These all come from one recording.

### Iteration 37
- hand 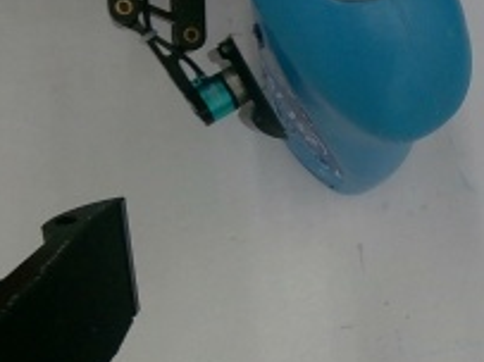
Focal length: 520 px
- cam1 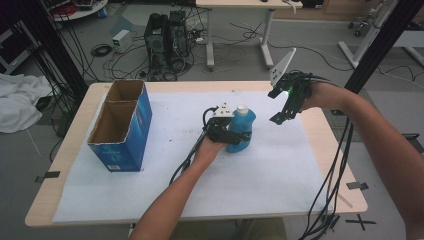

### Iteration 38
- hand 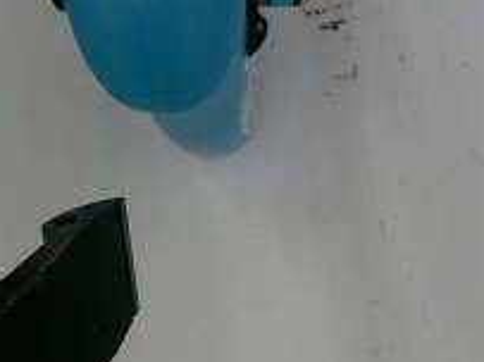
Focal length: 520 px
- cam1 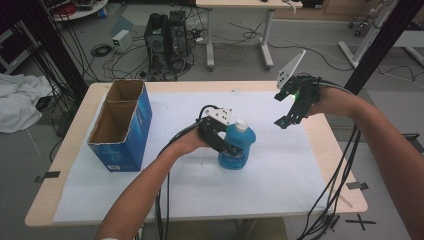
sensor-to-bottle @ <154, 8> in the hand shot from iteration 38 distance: 14.6 centimetres
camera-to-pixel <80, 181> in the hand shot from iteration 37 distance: 30.7 centimetres
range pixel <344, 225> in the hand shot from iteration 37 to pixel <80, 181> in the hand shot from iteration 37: 15.1 centimetres
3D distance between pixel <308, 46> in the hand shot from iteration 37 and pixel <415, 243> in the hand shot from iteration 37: 17.8 centimetres
